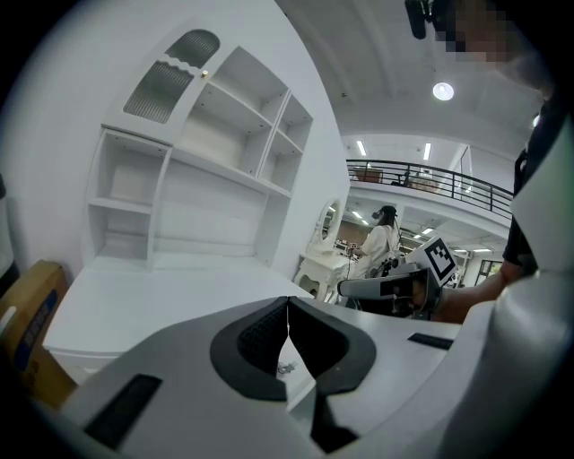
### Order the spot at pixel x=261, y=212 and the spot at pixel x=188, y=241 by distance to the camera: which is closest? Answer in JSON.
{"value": "spot at pixel x=188, y=241"}

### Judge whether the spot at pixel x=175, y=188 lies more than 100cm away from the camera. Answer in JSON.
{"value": false}

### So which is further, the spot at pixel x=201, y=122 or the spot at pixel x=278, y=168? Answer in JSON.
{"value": "spot at pixel x=278, y=168"}

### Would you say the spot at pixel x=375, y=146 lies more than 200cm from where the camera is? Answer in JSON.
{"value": true}

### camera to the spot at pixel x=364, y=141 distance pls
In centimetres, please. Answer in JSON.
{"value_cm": 430.2}

